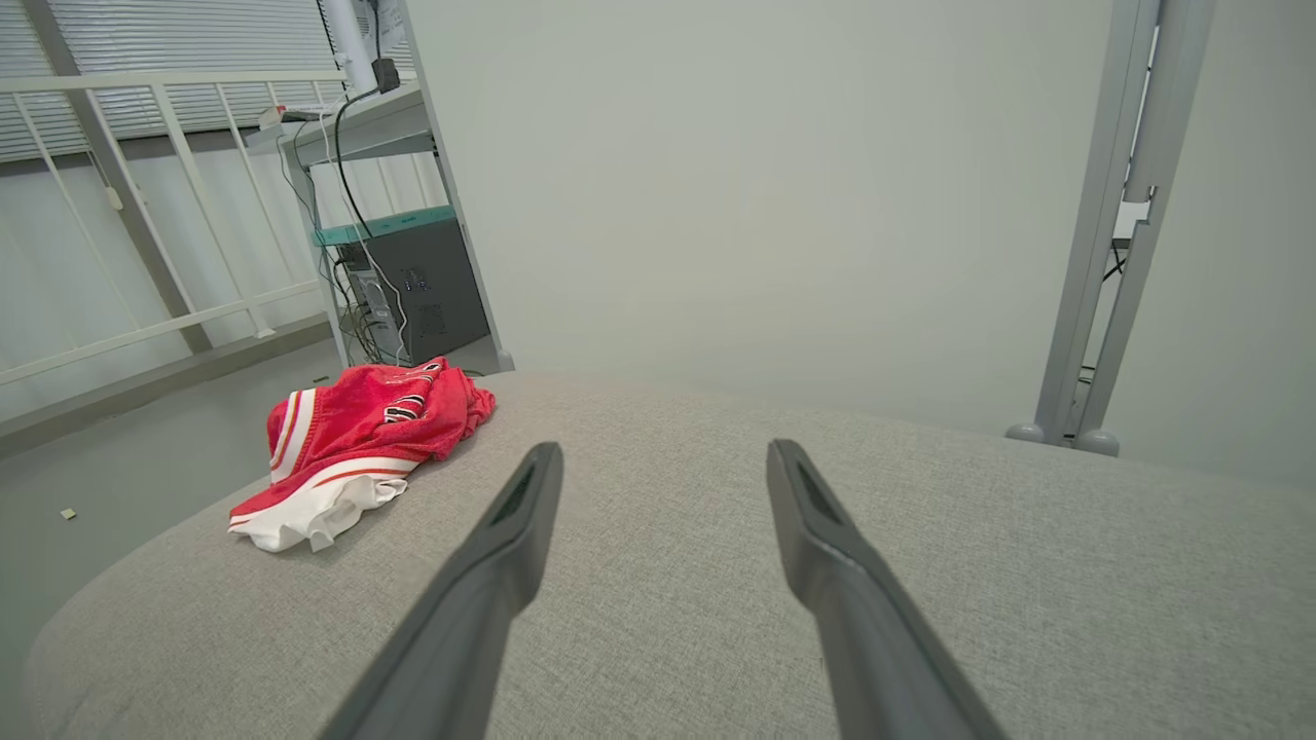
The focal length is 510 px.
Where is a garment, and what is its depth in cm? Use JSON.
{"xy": [354, 441], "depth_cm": 38.0}
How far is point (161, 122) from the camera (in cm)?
130.2
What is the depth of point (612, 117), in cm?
72.5
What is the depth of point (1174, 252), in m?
0.452
